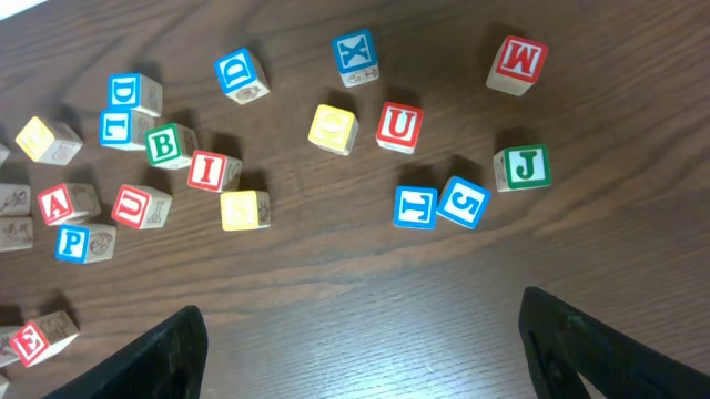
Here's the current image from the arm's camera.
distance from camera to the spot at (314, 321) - 30.4 centimeters.
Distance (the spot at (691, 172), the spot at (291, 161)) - 31.1 centimeters.
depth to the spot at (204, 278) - 31.9 centimeters.
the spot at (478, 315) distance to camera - 28.6 centimeters.
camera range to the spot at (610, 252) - 27.4 centimeters.
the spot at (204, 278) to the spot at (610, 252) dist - 33.4 centimeters.
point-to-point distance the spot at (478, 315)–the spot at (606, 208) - 12.8 centimeters.
